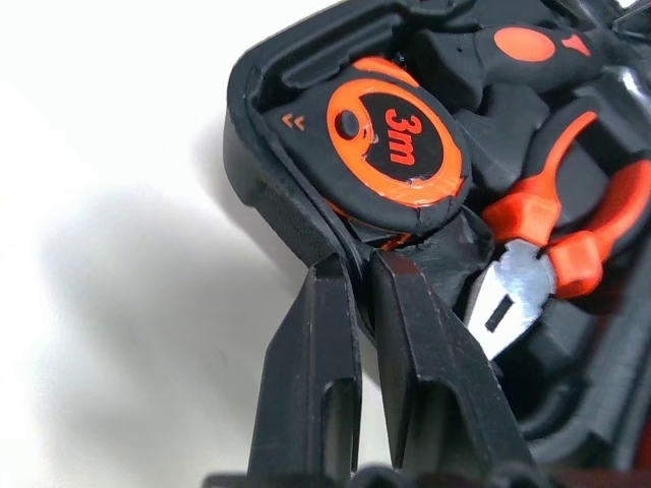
- What is the depth value of the surface at column 440, row 208? A rough figure will do.
- Estimated at 116 mm.
- Okay, the surface at column 284, row 363 versus the surface at column 321, row 80: which one's closer to the camera?
- The surface at column 284, row 363 is nearer.
- How far is the tape measure seen at column 397, row 142 from where the picture was taken? A rough figure will do.
- Maybe 116 mm.
- Estimate how far the tape measure seen at column 397, row 142 lies from the surface at column 191, row 248 in the physical scene. A rough figure will do.
- About 71 mm.
- How far is the surface at column 74, row 125 from me, looking through this camera? A rough figure will do.
- Its depth is about 138 mm.
- How far from the camera would you say the surface at column 249, row 247 is? A rough figure will do.
- Somewhere near 130 mm.
